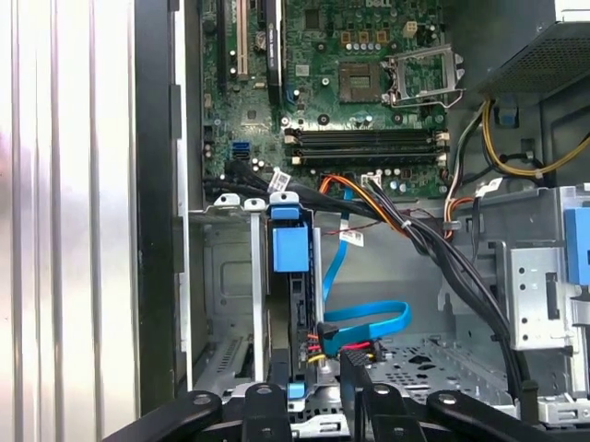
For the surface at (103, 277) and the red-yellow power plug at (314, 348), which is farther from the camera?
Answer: surface at (103, 277)
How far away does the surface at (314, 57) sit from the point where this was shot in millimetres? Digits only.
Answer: 367
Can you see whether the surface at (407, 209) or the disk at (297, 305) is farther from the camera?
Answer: surface at (407, 209)
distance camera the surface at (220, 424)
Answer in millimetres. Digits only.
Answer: 104
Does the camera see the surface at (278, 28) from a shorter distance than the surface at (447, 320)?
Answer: yes
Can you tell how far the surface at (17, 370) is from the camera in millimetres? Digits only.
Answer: 362
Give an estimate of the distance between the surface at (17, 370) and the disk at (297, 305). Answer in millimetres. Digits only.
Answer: 327
